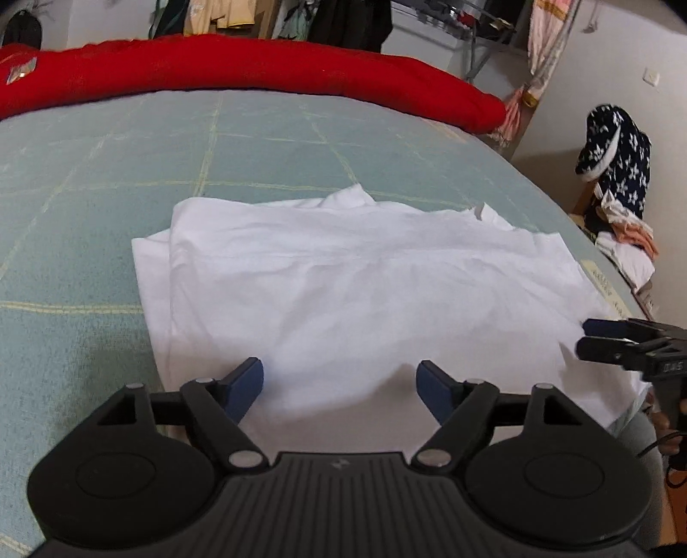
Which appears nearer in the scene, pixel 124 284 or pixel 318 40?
pixel 124 284

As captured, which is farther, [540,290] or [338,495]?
[540,290]

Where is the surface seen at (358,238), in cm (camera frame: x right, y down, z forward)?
(1.3, -3.8, 22.6)

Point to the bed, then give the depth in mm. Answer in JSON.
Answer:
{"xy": [85, 192], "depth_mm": 210}

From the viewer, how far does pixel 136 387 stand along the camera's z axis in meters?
0.088

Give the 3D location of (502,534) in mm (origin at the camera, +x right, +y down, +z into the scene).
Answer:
(28, 42, 38)

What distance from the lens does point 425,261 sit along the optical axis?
0.229 metres

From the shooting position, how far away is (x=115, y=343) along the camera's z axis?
0.448 ft

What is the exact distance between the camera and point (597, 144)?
0.780 meters

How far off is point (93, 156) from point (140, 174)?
0.094m

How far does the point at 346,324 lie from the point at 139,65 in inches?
26.54

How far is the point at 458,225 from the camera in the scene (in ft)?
0.944

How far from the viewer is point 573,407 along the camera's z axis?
0.075 meters

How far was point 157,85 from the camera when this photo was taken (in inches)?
18.38

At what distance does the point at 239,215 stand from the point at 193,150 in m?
0.155

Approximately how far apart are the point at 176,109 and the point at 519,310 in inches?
20.49

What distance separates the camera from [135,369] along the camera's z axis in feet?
0.434

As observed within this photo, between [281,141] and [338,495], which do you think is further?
[281,141]

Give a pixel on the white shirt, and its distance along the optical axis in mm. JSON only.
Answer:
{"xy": [365, 279], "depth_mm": 199}
